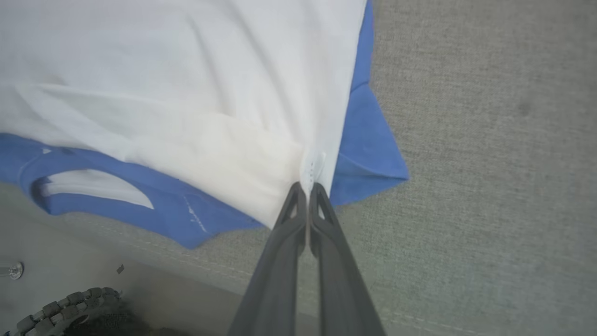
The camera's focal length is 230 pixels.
### What is the direct line distance between the point at [318, 102] and the point at [76, 118] in cm?
Approximately 14.3 cm.

### Give me the depth of the point at [76, 118]. (in cm)
It's about 13.2 cm away.

### What distance is the point at [552, 241] from the camera at in cm?
Its depth is about 10.1 cm.

### How far off is the point at [318, 102] from whoever took this picture in cm?
That's 11.4 cm.

### Would the point at [228, 245] be more than 30 cm from the camera in this shot? Return a boolean.
false

### Out of the point at [223, 242] and the point at [265, 163], which one is the farther away?
The point at [223, 242] lies farther out.

